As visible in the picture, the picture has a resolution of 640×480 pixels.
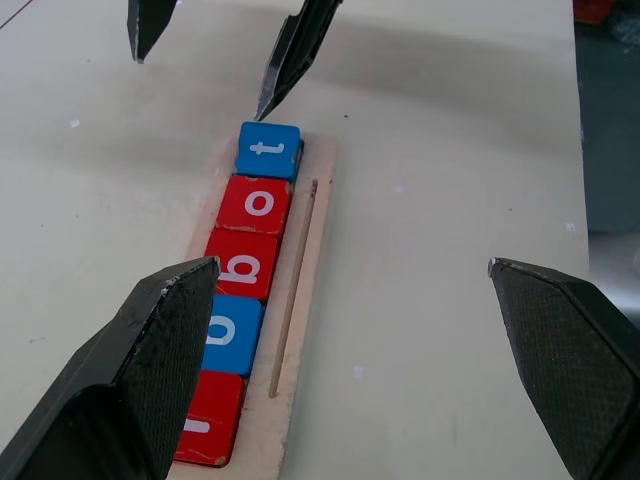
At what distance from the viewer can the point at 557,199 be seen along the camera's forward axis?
208 millimetres

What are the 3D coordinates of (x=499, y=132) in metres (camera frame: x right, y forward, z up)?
(0.106, 0.230, 0.064)

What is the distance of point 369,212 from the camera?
19.9 cm

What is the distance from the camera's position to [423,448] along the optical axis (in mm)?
148

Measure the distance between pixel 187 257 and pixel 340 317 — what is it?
0.249 ft

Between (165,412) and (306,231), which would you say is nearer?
(165,412)

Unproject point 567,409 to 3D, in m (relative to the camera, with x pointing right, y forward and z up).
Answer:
(0.046, 0.072, -0.031)

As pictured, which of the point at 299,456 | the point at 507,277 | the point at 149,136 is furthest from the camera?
the point at 149,136

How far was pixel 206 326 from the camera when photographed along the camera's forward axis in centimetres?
9.4

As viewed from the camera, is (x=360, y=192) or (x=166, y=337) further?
(x=360, y=192)

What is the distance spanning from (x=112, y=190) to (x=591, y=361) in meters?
0.209

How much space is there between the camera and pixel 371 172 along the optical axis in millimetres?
212

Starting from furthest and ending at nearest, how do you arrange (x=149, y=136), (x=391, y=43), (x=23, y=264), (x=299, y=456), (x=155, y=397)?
1. (x=391, y=43)
2. (x=149, y=136)
3. (x=23, y=264)
4. (x=299, y=456)
5. (x=155, y=397)

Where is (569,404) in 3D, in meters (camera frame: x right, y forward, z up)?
(0.046, 0.071, -0.030)

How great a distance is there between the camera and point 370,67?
9.94 inches

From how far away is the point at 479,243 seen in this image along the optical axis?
0.631 feet

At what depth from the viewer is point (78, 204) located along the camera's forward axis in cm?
19.6

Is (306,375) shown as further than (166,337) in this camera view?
Yes

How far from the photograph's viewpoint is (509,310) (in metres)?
0.094

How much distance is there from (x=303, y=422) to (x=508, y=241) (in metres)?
0.129

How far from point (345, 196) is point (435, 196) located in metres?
0.047

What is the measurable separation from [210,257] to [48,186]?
155mm

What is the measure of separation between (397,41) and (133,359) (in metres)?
0.272
